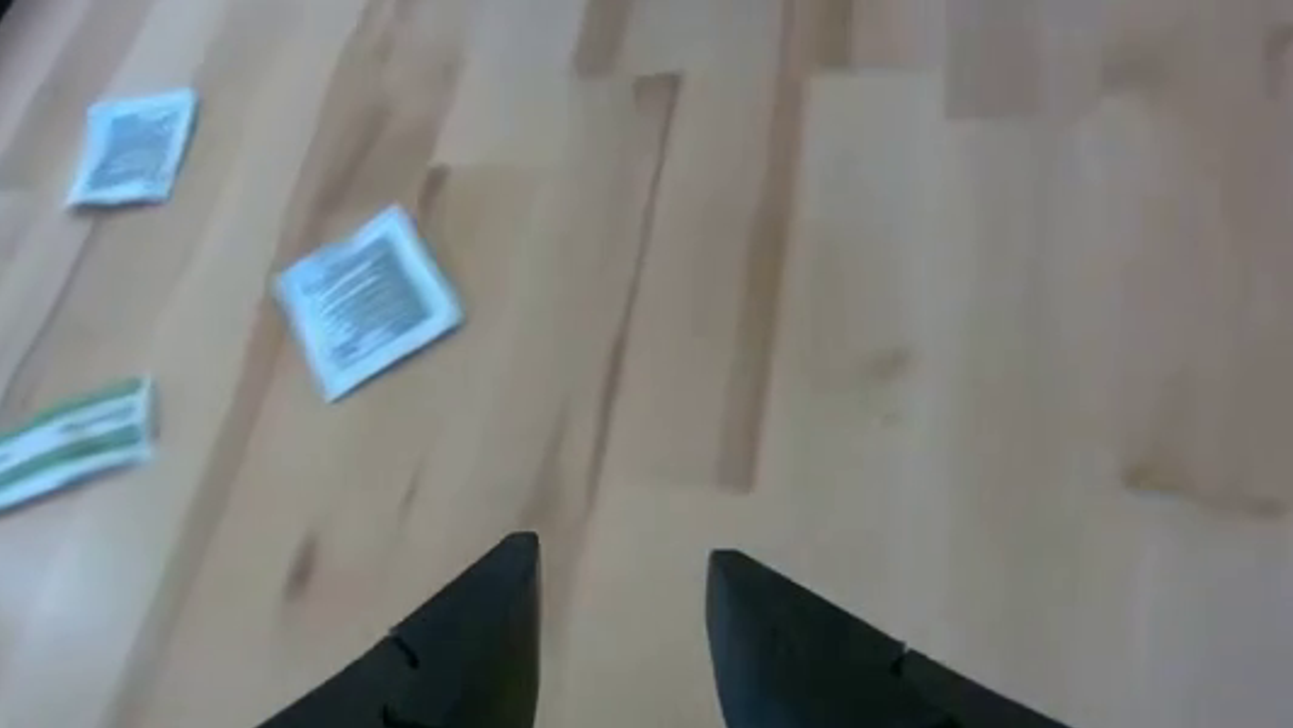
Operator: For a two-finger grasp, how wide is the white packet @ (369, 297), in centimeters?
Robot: 5.3 centimeters
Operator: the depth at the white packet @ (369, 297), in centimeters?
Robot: 27.0 centimeters
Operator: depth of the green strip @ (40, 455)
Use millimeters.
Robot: 276 millimeters
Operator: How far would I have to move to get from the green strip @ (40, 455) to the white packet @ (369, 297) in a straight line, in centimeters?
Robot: 13.1 centimeters
